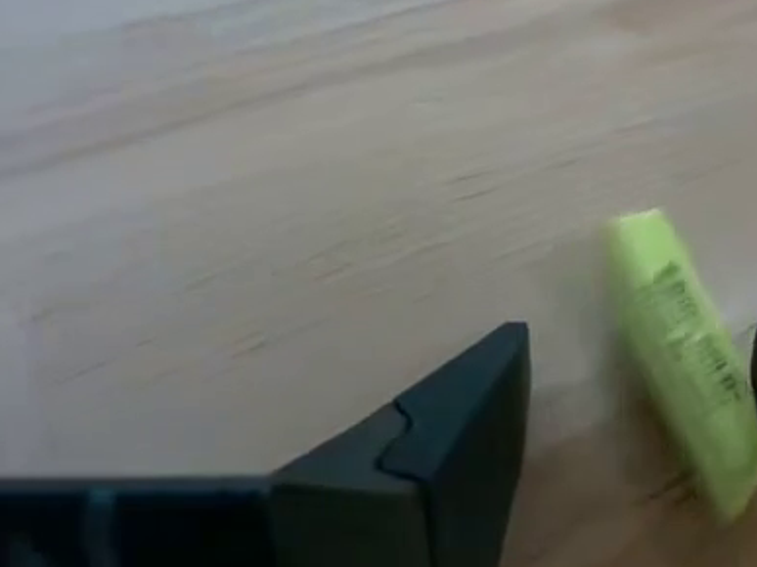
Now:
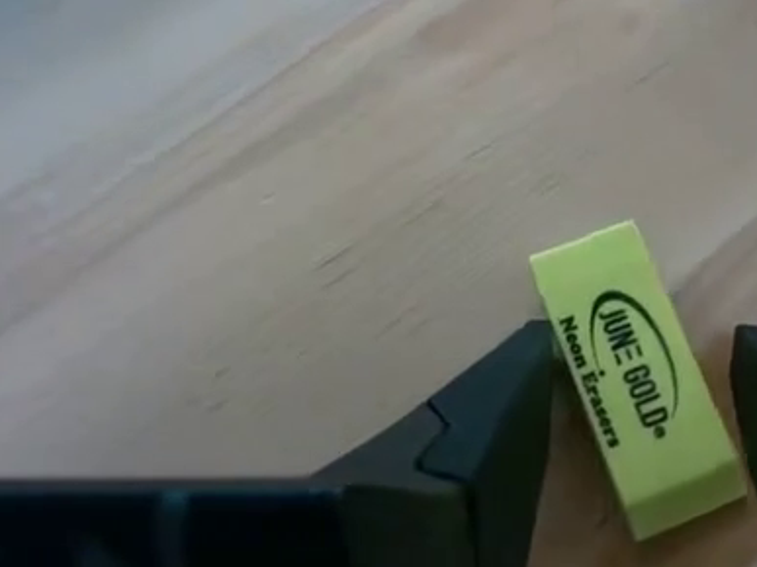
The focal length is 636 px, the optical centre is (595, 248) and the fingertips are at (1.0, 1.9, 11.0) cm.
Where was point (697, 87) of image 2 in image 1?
out of view
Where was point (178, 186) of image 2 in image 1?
[345, 67]
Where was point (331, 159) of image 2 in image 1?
[493, 89]
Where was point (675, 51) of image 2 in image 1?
out of view
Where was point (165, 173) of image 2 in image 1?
[336, 50]
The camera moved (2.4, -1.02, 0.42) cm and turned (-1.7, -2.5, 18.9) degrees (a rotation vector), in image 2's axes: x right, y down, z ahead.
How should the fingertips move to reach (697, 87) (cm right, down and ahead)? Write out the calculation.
Match in image 1: out of view, so can't triangulate
Depth by eye ≈ 11.9 cm
Right of the camera = (x − centre x) × depth / focal length = (697 − 595) × 11.9 / 636 = 1.9 cm
Down from the camera = (y − centre y) × depth / focal length = (87 − 248) × 11.9 / 636 = -3.0 cm
From the fingertips = (right, down, depth) − fingertips = (1.9, -3.0, 11.9) − (1.0, 1.9, 11.0) = (0.9, -4.9, 0.9) cm
Between the fingers? no
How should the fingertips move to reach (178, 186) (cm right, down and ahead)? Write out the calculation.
Match in image 1: (345, 67)
Lens distortion: small
Corrected for the turn = (345, 67) rotated by (1.7, 2.5, -18.9) degrees = (327, 136)
Disparity in x = 327 − 178 = 149 px
Pixels from centre = 327 − 595 = -268 px
Depth = (focal length × move right − pixels from centre × move ahead) / disparity = (636 × 2.4 − (-268) × 0.42) / 149 = (1526.4 − (-112.56)) / 149 = 1638.96 / 149 = 11.0 cm
Right of the camera = (x − centre x) × depth / focal length = (178 − 595) × 11.0 / 636 = -7.2 cm
Down from the camera = (y − centre y) × depth / focal length = (186 − 248) × 11.0 / 636 = -1.1 cm
From the fingertips = (right, down, depth) − fingertips = (-7.2, -1.1, 11.0) − (1.0, 1.9, 11.0) = (-8.2, -3.0, 0.0) cm
Between the fingers? no
